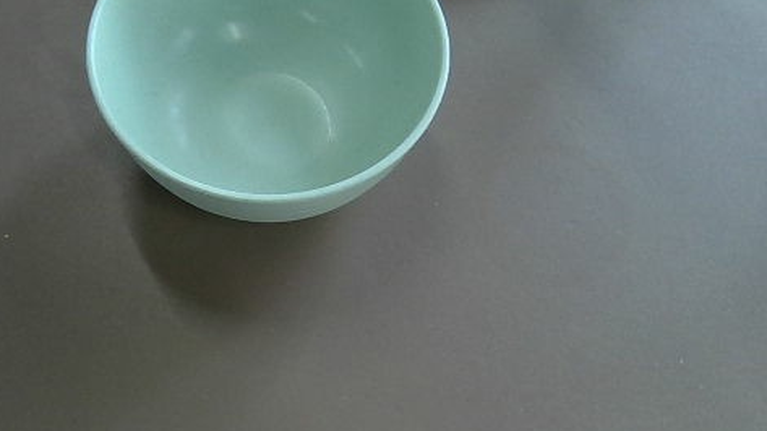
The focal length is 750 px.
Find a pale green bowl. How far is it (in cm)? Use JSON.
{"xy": [268, 59], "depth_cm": 32.5}
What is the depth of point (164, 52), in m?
0.308
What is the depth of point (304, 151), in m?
0.318
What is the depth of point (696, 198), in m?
0.323
